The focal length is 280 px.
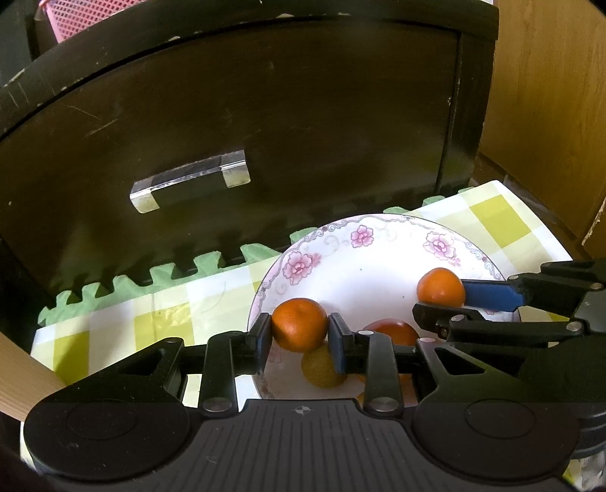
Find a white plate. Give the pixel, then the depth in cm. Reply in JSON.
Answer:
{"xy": [360, 273], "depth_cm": 21.5}

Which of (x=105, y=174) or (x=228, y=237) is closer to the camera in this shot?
(x=105, y=174)

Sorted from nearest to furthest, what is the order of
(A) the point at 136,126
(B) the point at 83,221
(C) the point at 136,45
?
(C) the point at 136,45, (A) the point at 136,126, (B) the point at 83,221

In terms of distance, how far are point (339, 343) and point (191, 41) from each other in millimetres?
189

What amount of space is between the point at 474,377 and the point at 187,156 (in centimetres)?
20.8

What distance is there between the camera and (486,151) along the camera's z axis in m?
0.683

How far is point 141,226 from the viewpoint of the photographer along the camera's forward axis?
0.213 m

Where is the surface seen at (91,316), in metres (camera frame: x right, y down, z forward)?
(-0.205, 0.058, 0.215)

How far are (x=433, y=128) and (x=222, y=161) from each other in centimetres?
18.1

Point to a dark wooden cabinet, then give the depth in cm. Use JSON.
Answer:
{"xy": [265, 133], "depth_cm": 18.9}

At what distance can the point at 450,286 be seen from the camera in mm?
163

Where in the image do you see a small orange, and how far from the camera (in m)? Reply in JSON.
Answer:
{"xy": [299, 324], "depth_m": 0.141}

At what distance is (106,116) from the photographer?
5.61 inches

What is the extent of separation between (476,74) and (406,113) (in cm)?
8.4

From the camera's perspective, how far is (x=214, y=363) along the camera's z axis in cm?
8.3

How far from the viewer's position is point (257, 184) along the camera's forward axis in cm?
21.8

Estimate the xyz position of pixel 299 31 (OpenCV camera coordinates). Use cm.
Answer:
(-0.2, -14.3, 13.9)

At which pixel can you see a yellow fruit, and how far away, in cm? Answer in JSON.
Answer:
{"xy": [322, 373], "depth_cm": 15.4}

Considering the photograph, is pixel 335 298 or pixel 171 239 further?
pixel 171 239

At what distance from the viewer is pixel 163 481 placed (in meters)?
0.035

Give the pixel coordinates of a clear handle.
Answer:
[189,180]

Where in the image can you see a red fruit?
[392, 331]

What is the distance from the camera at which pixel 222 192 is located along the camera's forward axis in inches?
8.44
